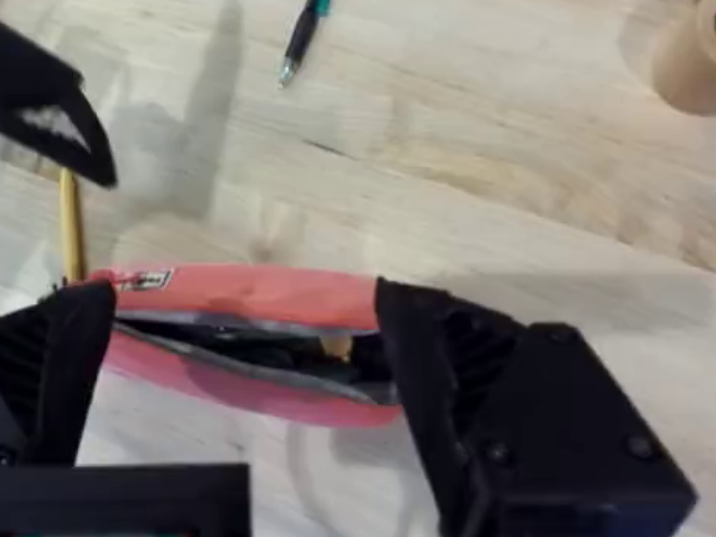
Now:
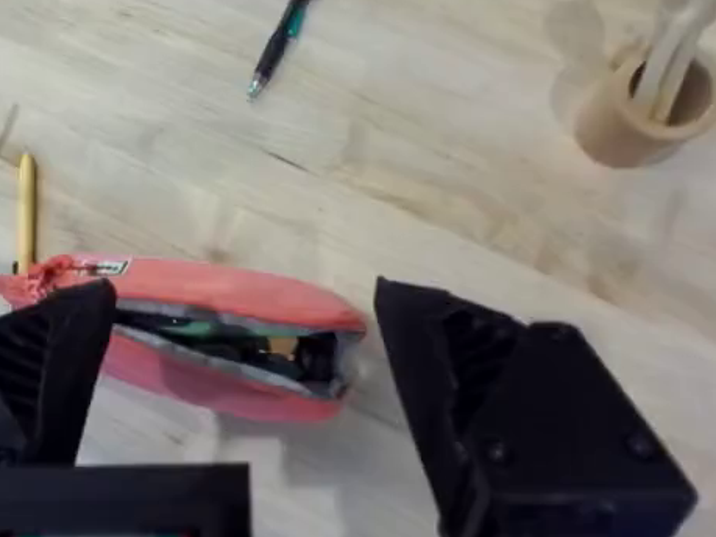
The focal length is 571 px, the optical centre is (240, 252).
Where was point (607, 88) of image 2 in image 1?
[689, 26]
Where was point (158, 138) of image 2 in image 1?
[191, 138]
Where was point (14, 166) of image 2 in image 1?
[54, 180]
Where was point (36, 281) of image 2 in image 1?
hidden
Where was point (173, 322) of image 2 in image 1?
[220, 330]
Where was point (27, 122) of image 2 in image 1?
hidden
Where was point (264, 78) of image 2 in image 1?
[295, 63]
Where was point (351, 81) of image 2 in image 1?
[389, 54]
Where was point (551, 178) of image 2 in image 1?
[627, 136]
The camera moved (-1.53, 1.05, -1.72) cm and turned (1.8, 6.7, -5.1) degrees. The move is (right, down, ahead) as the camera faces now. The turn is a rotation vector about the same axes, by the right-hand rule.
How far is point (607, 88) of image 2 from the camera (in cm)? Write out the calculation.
In image 1: (689, 26)
Lens distortion: small
Corrected for the turn = (689, 26) rotated by (-1.8, -6.7, 5.1) degrees = (601, 98)
Parallax in y = 98 - 88 = 10 px
Pixels from centre = 98 - 252 = -154 px
Depth = (focal length · move down - pixels from centre · move ahead) / parallax = (571 · 1.05 - (-154) · (-1.72)) / 10 = (599.55 - 264.88) / 10 = 334.67 / 10 = 33.5 cm
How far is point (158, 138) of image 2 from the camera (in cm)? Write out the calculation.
In image 1: (191, 138)
Lens distortion: small
Corrected for the turn = (191, 138) rotated by (-1.8, -6.7, 5.1) degrees = (133, 148)
Parallax in x = 133 - 158 = -25 px
Pixels from centre = 133 - 240 = -107 px
Depth = (focal length · move right - pixels from centre · move ahead) / parallax = (571 · (-1.53) - (-107) · (-1.72)) / (-25) = (-873.63 - 184.04) / (-25) = -1057.67 / (-25) = 42.3 cm
